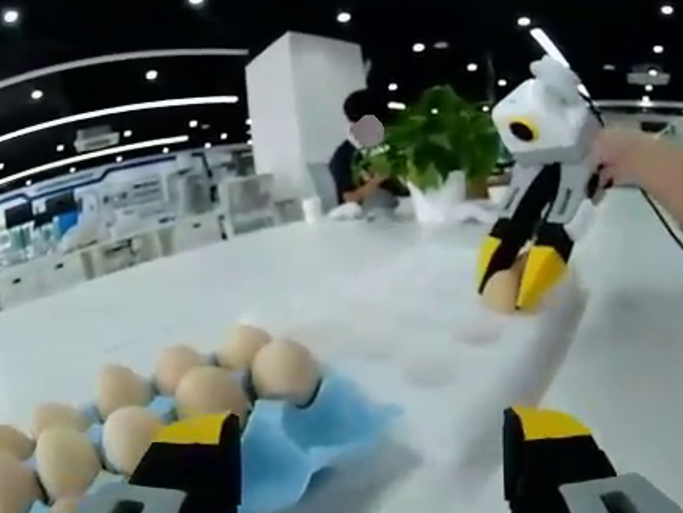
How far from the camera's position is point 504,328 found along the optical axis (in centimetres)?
21.5

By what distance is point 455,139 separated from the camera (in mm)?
670

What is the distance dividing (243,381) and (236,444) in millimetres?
101

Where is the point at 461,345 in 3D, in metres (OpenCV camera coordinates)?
(0.079, 0.059, 0.206)

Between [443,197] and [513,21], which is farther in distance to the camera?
[513,21]

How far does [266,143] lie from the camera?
12.216ft

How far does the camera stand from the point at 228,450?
0.265 feet

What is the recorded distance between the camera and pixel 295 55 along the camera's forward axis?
3.13 metres

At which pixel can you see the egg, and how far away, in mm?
[499,290], 238 mm

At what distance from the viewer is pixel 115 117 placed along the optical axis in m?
4.54

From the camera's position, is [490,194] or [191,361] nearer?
[191,361]

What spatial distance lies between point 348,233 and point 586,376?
2.280 feet

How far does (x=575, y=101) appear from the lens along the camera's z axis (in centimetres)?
19.7

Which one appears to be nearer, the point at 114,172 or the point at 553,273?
the point at 553,273

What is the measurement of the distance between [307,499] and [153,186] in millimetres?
6445

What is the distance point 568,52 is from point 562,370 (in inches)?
220.16

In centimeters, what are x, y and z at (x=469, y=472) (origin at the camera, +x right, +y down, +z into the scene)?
(6.3, 11.0, 13.4)

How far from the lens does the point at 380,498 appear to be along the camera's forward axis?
0.13 metres
